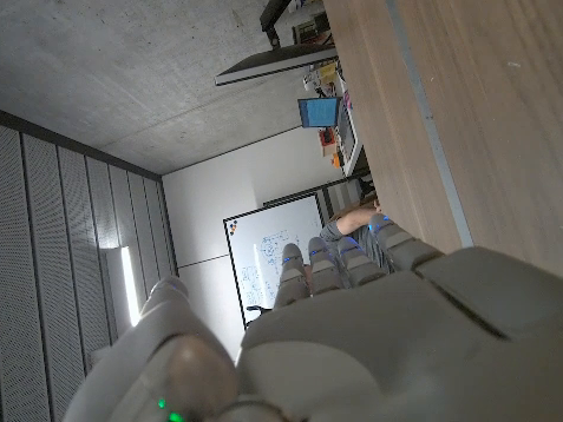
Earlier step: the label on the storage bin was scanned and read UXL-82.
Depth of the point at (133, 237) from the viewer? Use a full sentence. By my estimate, the point at (133, 237) is 195 cm from the camera.
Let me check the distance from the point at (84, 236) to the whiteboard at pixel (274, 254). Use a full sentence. The vector from the point at (84, 236) to the whiteboard at pixel (274, 254) has a length of 128 cm.
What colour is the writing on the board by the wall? Blue
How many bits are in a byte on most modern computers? Eight bits
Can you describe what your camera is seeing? A sideways view past my robotic hand shows an office with a wooden surface, a monitor, a laptop, a whiteboard with writing on it and part of a person's arm.
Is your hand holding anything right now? No, my hand looks open and empty.
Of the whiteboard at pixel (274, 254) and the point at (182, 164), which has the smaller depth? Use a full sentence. Of the two, the whiteboard at pixel (274, 254) and the point at (182, 164), the one nearest the camera is the whiteboard at pixel (274, 254).
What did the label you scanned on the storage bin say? UXL-82
